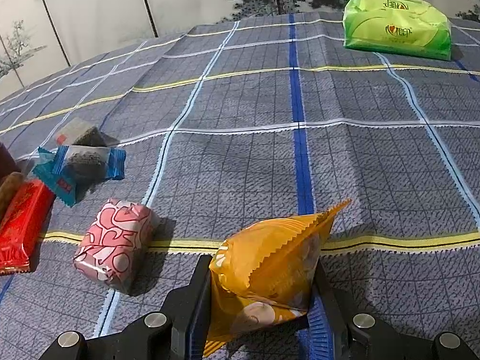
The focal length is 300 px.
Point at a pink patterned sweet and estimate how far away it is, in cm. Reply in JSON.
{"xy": [108, 255], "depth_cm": 13.2}
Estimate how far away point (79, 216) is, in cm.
19.1
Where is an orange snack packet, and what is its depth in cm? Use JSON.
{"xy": [263, 268], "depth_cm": 8.5}
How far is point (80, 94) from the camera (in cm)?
39.6
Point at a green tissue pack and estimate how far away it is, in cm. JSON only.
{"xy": [385, 23], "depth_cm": 28.1}
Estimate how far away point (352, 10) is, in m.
0.29
